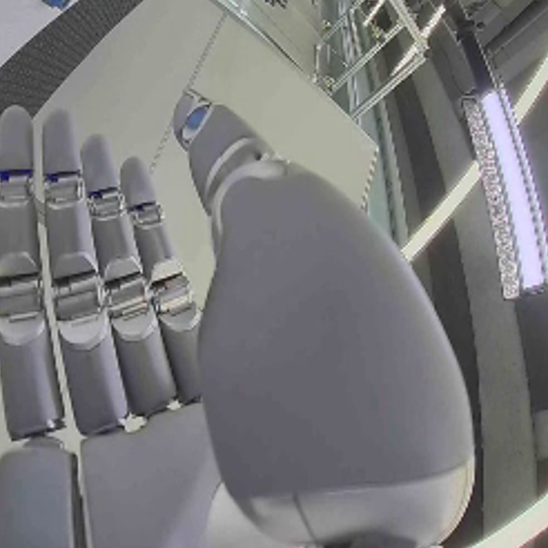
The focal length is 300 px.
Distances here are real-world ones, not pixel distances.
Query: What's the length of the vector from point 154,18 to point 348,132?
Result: ~88 centimeters
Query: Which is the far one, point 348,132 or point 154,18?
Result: point 348,132
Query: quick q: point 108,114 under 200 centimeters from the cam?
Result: yep
